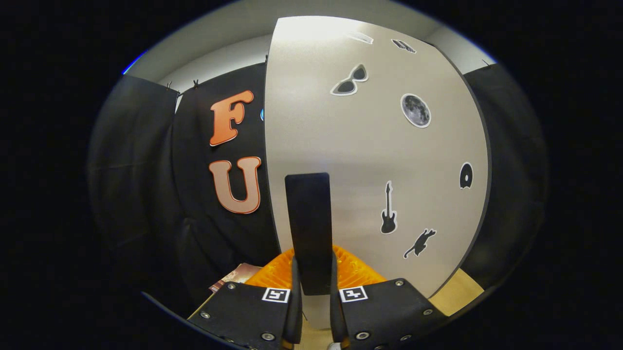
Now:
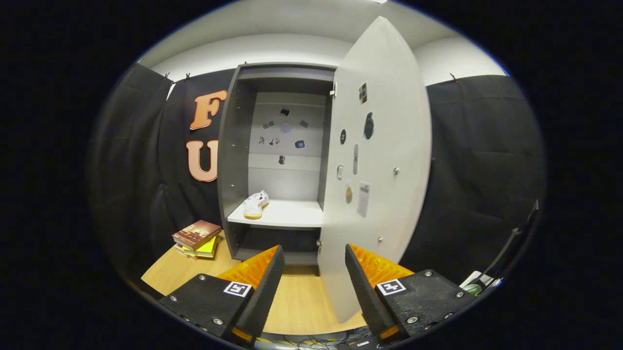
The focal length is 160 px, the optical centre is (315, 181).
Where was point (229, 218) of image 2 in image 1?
hidden
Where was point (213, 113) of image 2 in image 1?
[238, 120]
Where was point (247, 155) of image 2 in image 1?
hidden
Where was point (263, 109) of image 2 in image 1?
hidden
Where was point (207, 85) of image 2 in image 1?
[223, 89]
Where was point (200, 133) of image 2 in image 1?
[226, 150]
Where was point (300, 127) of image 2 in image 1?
hidden
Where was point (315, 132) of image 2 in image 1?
hidden
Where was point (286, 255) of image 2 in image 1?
hidden
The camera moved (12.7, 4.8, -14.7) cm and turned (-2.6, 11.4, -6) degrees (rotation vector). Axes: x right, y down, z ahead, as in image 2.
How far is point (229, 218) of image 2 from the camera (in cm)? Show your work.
Same point in image 1: hidden, so can't triangulate
Depth ~ 46.3 cm
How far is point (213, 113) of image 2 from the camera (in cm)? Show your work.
Same point in image 1: (238, 120)
Lens distortion: too large to triangulate
Depth ~ 69.7 cm
